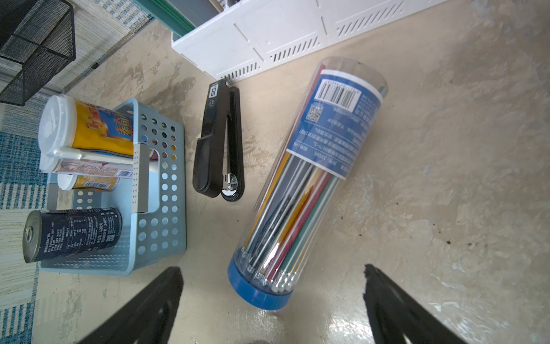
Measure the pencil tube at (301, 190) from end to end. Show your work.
Physical span ≈ 20.3 cm
Edges: (250, 303), (359, 63)
Span in the image = √((359 − 250)² + (303 − 63)²) = 264 px
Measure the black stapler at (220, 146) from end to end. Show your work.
Physical span ≈ 14.5 cm
Edges: (217, 195), (225, 81)
Span in the image = √((225 − 217)² + (195 − 81)²) = 114 px
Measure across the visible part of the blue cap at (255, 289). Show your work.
Physical span ≈ 5.8 cm
Edges: (227, 273), (284, 305)
Span in the image = √((284 − 227)² + (305 − 273)²) = 65 px
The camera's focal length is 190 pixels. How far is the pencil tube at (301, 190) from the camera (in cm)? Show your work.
Distance = focal length × physical span ÷ span in the image = 190 × 20.3 ÷ 264 = 14.6 cm
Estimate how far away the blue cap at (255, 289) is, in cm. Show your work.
Distance = focal length × physical span ÷ span in the image = 190 × 5.8 ÷ 65 = 17.0 cm
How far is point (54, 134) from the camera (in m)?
0.202
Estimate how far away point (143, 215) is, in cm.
23.6
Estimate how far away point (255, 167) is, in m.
0.258
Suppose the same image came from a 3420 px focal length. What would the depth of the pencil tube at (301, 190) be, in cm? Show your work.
Distance = focal length × physical span ÷ span in the image = 3420 × 20.3 ÷ 264 = 263.0 cm
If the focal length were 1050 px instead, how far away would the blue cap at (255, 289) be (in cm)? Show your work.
Distance = focal length × physical span ÷ span in the image = 1050 × 5.8 ÷ 65 = 93.7 cm
